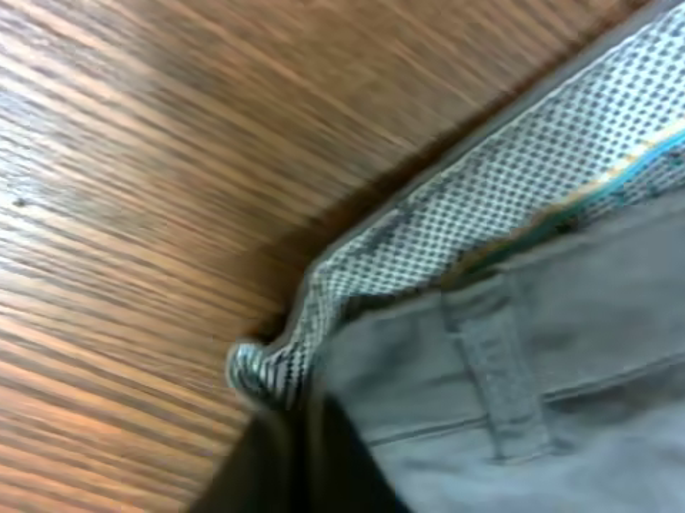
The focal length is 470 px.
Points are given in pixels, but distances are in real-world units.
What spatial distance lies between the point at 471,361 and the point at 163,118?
0.073m

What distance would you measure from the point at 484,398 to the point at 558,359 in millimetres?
18

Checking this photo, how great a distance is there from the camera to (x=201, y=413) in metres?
0.098

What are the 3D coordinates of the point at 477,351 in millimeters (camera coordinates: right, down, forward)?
(27, 19, 95)

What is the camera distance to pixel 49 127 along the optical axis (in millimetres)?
63

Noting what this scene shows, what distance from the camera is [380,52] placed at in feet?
0.221

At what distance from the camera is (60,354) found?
0.273 ft

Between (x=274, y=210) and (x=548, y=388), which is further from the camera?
(x=548, y=388)

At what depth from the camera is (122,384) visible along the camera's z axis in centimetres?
9.0

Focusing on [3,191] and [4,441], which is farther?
[4,441]

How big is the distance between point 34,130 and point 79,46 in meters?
0.014

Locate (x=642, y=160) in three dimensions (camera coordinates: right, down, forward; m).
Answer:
(0.053, -0.017, 0.086)

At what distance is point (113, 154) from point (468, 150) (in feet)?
0.183

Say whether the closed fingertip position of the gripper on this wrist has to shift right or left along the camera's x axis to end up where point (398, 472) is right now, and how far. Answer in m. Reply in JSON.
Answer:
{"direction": "right", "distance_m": 0.021}

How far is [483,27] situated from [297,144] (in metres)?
0.032

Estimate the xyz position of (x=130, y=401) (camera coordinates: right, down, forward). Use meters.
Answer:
(-0.044, 0.030, 0.092)

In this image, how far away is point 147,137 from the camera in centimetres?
6.7

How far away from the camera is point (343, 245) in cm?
8.1

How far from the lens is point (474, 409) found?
10.0 centimetres

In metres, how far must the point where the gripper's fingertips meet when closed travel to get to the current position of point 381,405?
0.017

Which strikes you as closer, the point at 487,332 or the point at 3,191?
the point at 3,191

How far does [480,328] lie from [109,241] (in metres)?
0.070

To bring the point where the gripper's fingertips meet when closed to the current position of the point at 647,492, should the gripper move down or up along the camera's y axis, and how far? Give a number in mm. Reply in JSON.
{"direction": "down", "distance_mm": 29}

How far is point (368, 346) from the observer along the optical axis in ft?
0.299

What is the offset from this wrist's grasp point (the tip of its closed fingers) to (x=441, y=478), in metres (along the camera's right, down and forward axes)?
(0.031, 0.017, 0.013)
